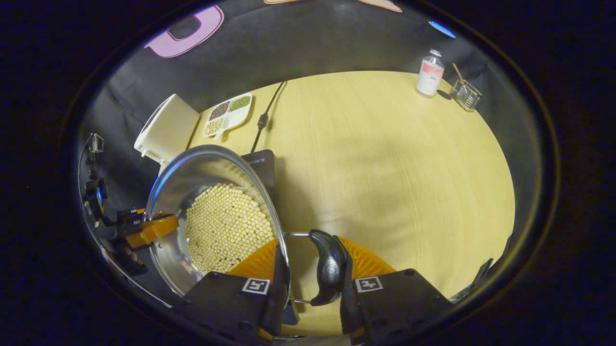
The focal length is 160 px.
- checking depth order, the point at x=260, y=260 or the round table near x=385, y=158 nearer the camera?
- The point at x=260, y=260.
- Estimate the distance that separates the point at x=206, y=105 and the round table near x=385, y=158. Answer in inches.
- About 22.9 inches.
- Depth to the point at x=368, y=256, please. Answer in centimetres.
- About 9.8 centimetres.
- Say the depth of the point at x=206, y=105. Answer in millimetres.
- About 404 millimetres.
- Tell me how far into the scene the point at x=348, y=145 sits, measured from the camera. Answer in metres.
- About 0.271 metres.
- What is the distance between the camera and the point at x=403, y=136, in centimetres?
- About 25.7 centimetres.
